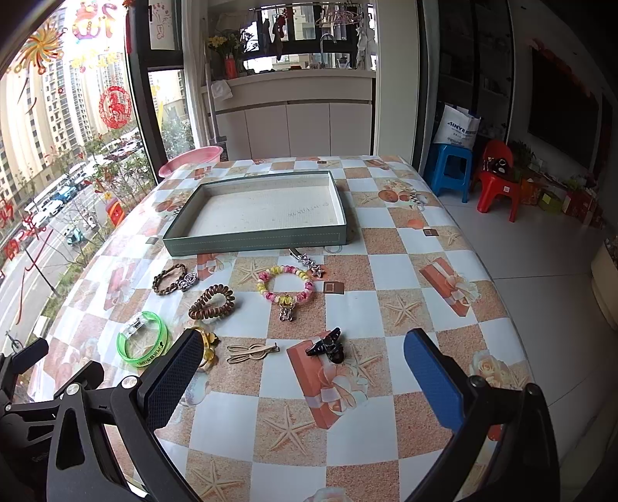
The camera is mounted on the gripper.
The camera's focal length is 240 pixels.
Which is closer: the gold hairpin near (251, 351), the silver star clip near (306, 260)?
The gold hairpin is nearer.
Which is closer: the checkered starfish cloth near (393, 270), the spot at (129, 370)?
The spot at (129, 370) is nearer.
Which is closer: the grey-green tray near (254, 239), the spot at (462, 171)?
The grey-green tray near (254, 239) is nearer.
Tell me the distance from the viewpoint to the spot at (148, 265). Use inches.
About 13.6 inches.
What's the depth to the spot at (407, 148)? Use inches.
About 52.9 inches from the camera.
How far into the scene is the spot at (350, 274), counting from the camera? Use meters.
The camera is 0.308 meters from the spot at (350, 274).
